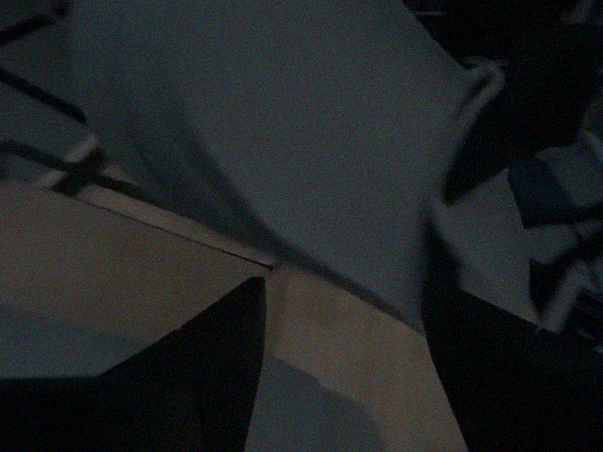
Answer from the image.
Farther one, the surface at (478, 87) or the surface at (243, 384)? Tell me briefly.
I'd go with the surface at (478, 87).
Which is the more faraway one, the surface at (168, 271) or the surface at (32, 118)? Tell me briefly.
The surface at (32, 118), it's more distant.
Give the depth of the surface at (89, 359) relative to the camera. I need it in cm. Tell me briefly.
Somewhere near 21.3 cm.
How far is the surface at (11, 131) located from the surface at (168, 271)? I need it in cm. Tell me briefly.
Around 159.9 cm, point to point.
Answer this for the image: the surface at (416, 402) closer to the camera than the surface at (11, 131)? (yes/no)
yes
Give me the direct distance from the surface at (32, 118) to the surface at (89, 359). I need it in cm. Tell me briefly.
My estimate is 171.3 cm.
